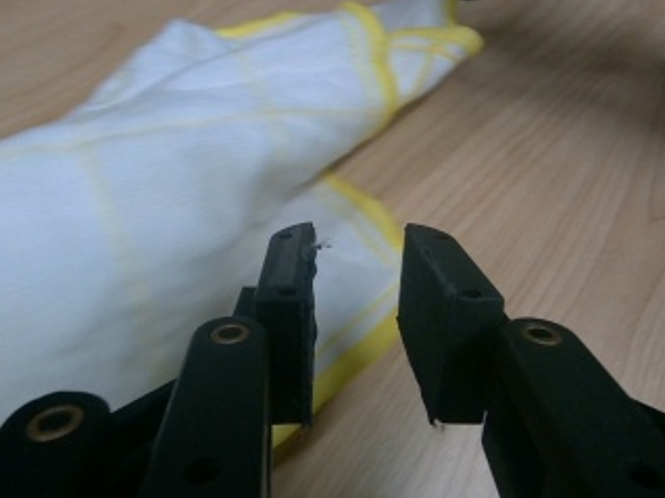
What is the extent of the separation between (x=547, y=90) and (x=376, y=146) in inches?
3.65

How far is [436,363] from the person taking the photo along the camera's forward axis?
79 millimetres

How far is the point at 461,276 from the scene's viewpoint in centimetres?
8.0

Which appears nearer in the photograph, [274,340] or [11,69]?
[274,340]

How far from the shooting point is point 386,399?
0.128m

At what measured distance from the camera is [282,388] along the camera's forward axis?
7.6 centimetres

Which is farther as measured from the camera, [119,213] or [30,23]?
[30,23]

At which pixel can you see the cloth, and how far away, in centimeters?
[136, 207], 10.7 centimeters

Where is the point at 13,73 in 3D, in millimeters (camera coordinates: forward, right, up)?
(174, -127, 70)

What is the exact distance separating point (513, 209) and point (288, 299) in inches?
4.85

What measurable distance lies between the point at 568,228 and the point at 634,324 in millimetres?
39

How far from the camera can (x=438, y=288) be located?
3.12 inches

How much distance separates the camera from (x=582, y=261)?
0.528ft

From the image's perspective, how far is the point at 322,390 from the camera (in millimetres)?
126

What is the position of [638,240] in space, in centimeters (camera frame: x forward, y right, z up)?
(16.9, 11.2, 0.3)

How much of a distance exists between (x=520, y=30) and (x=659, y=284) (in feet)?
0.473

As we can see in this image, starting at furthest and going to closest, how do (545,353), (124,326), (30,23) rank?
(30,23)
(124,326)
(545,353)

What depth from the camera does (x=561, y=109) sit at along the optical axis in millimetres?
203
